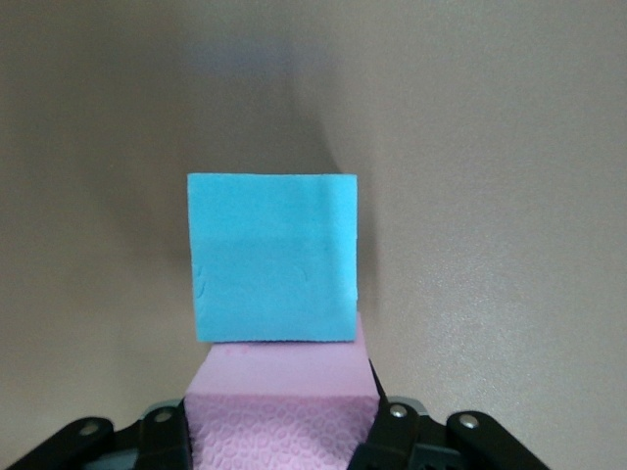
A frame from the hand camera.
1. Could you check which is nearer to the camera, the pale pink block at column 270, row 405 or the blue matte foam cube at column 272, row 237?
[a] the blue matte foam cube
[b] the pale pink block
b
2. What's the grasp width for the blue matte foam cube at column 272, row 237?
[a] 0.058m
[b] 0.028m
a
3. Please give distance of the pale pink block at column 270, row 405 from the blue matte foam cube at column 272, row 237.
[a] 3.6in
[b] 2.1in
b
